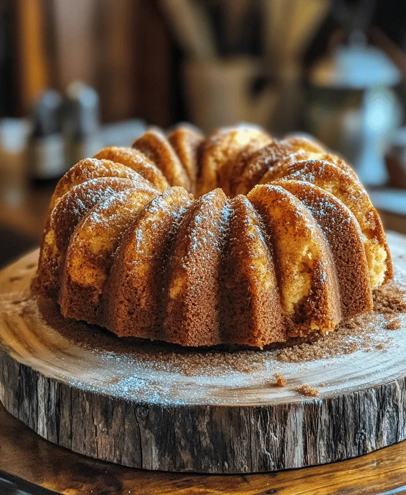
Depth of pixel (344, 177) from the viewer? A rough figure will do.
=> 29 in
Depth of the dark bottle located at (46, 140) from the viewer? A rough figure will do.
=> 51 in
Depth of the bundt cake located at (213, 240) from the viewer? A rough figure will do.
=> 28 in
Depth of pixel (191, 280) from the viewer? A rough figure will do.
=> 27 in
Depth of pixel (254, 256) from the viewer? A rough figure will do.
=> 28 in
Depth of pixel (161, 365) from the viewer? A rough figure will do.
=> 28 in
